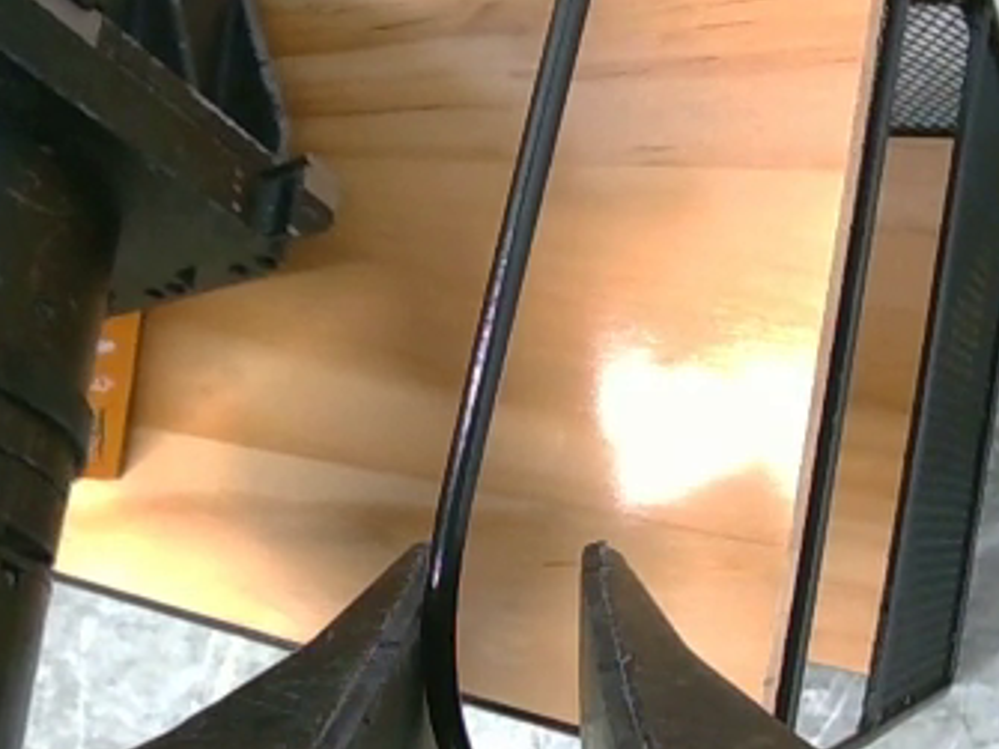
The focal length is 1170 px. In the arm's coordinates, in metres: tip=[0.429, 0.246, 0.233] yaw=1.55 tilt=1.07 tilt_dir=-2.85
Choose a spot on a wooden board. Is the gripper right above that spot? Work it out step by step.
Wooden board: at (296, 395)
Where the gripper would land: (894, 570)
Offset right in the image: about -0.080 m
Offset up in the image: about 0.034 m
Image right, in the arm's axes = (cos(yaw), sin(yaw)) = (cos(1.55), sin(1.55)) = (0.021, 1.000)
Image up, in the arm's axes = (-sin(yaw), cos(yaw)) = (-1.000, 0.021)
Move = offset right * image right + offset up * image up = -0.080 * (0.021, 1.000) + 0.034 * (-1.000, 0.021) = (-0.036, -0.079) m
Target = tip + move = (0.429, 0.246) + (-0.036, -0.079) = (0.393, 0.167) m
Length of the move = sqrt((-0.036)^2 + (-0.079)^2) = 0.087 m
Lined up (within 0.02 m)? 0.087 >= 0.02, so no
